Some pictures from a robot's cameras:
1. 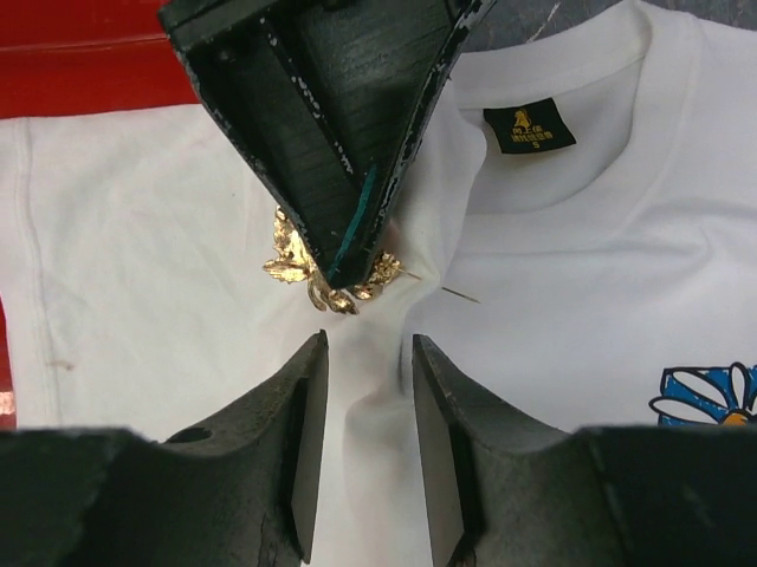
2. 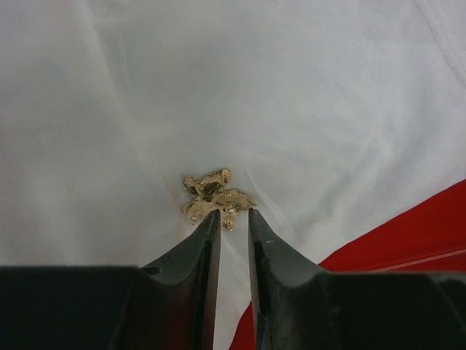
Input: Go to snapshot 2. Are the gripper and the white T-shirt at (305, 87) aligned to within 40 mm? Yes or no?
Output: no
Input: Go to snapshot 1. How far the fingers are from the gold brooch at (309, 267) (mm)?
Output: 35
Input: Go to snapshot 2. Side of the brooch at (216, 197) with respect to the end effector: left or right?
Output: left
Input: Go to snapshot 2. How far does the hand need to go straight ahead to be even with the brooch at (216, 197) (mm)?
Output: 14
